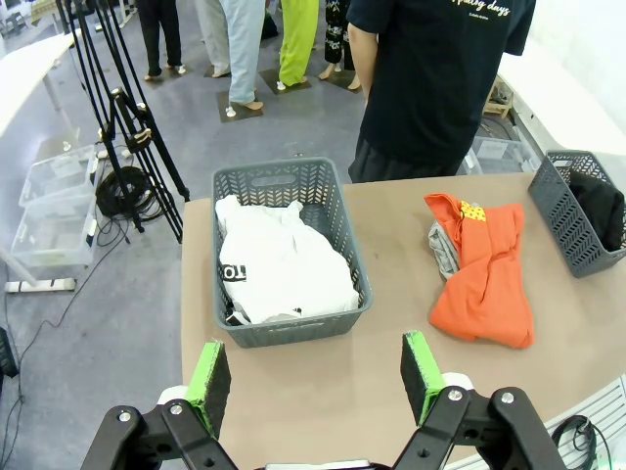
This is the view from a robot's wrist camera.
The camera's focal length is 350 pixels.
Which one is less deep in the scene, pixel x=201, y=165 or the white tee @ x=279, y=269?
The white tee @ x=279, y=269.

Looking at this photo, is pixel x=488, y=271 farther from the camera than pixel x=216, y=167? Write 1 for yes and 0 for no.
0

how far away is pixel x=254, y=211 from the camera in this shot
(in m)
Estimated at 0.66 m.

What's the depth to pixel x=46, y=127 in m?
The depth is 2.26 m.

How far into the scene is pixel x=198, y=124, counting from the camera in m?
The depth is 2.22 m.

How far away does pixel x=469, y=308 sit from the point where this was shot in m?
Roughly 0.55 m.

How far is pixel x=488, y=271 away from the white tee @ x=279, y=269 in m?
My estimate is 0.37 m.

